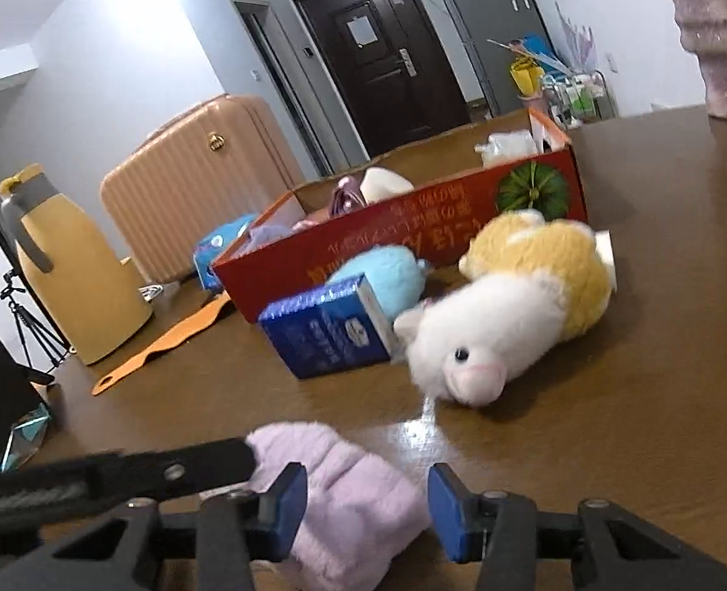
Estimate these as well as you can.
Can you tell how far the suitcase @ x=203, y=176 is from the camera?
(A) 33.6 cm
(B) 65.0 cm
B
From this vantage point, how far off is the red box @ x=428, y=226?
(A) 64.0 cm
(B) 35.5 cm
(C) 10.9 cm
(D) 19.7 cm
B
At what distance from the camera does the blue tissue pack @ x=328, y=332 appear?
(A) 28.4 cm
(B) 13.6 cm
A
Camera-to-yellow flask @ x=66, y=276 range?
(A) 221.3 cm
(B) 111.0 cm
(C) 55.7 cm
C
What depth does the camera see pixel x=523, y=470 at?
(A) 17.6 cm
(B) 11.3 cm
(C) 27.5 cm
A
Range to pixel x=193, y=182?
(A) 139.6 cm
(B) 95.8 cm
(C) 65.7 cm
C
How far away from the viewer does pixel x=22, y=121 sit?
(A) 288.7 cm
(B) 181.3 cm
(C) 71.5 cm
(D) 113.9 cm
A
